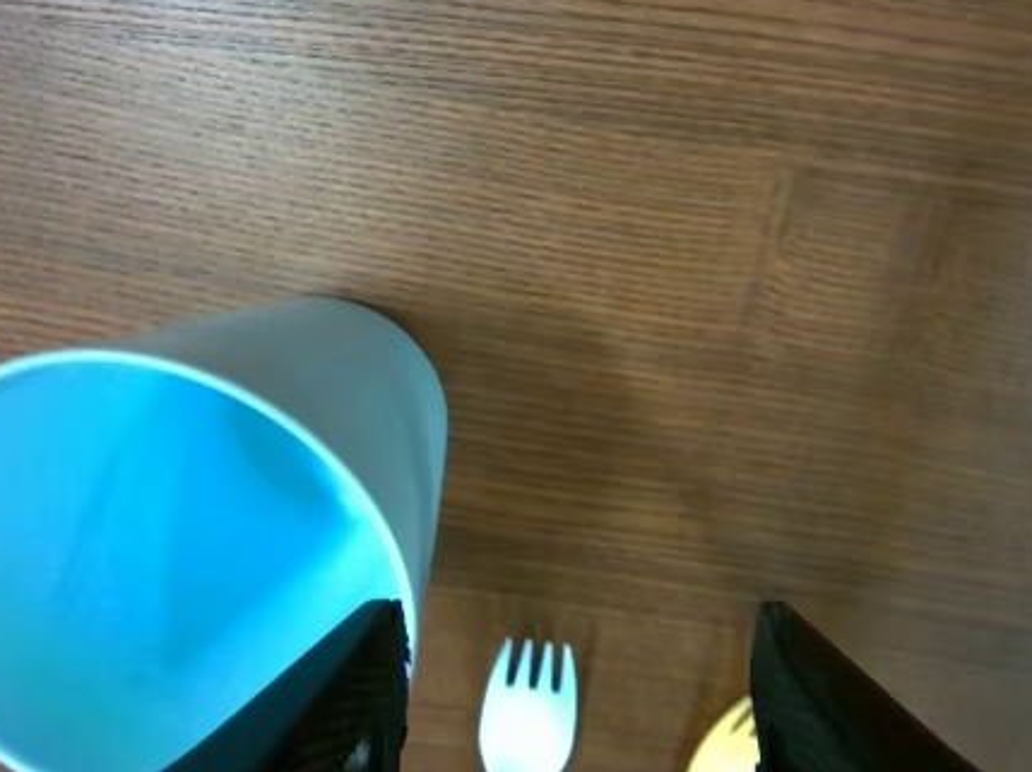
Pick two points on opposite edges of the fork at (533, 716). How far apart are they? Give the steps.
Real span ~ 2.5 cm
Edge pixels: (482, 716), (576, 716)
Apparent span = 576 - 482 = 94 px
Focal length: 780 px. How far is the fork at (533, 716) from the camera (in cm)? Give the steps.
Distance from the camera = focal length * real span / apparent span = 780 * 2.5 / 94 = 20.7 cm
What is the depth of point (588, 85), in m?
0.170
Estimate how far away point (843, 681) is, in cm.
7.1
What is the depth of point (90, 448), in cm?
14.1
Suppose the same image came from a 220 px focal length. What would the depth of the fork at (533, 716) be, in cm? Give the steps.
Distance from the camera = focal length * real span / apparent span = 220 * 2.5 / 94 = 5.9 cm
